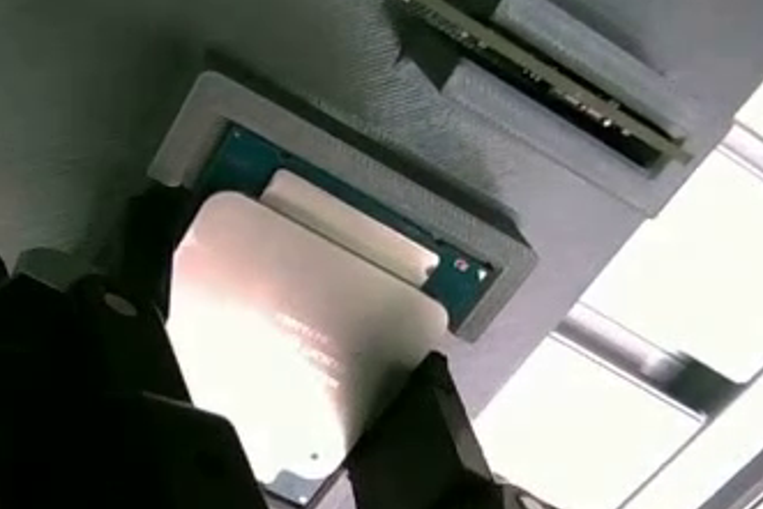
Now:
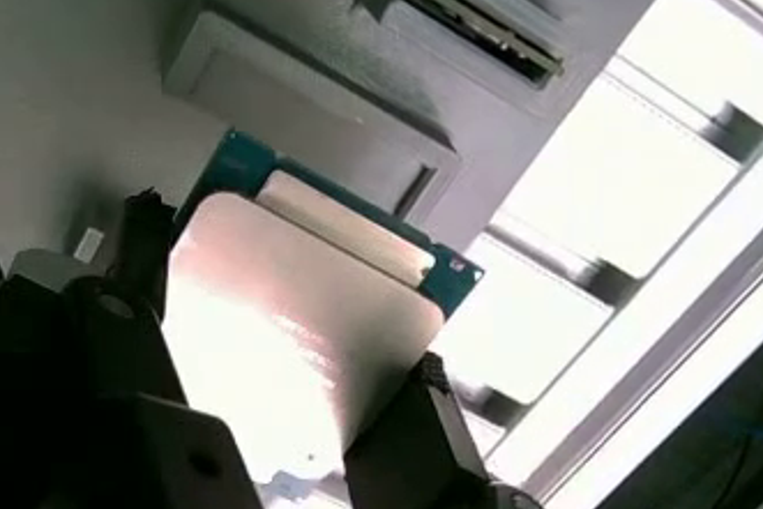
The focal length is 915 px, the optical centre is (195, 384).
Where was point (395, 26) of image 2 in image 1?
[460, 95]
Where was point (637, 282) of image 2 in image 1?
[736, 386]
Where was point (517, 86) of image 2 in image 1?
[621, 172]
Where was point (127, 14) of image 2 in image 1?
[106, 69]
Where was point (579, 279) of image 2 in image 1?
[657, 376]
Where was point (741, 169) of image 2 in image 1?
out of view
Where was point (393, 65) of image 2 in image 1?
[446, 133]
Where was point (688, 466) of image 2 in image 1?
hidden
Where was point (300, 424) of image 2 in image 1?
moved
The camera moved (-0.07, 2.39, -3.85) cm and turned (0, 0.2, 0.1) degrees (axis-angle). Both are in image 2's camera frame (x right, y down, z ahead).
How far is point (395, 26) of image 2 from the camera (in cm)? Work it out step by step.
Same point in image 1: (460, 95)
Lens distortion: small
Corrected for the turn = (460, 95) rotated by (0, -0.2, -0.1) degrees = (456, 95)
Disparity in y = 95 − 26 = 69 px
Pixels from centre = 95 − 384 = -289 px
Depth = (focal length × move down − pixels from centre × move ahead) ÷ disparity = (915 × 2.39 − (-289) × (-3.85)) ÷ 69 = (2186.85 − 1112.65) ÷ 69 = 1074.2 ÷ 69 = 15.6 cm
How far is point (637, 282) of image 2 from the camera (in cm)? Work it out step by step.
Same point in image 1: (736, 386)
Lens distortion: small
Corrected for the turn = (736, 386) rotated by (0, -0.2, -0.1) degrees = (732, 385)
Disparity in y = 385 − 282 = 103 px
Pixels from centre = 385 − 384 = 1 px
Depth = (focal length × move down − pixels from centre × move ahead) ÷ disparity = (915 × 2.39 − 1 × (-3.85)) ÷ 103 = (2186.85 − (-3.85)) ÷ 103 = 2190.7 ÷ 103 = 21.3 cm
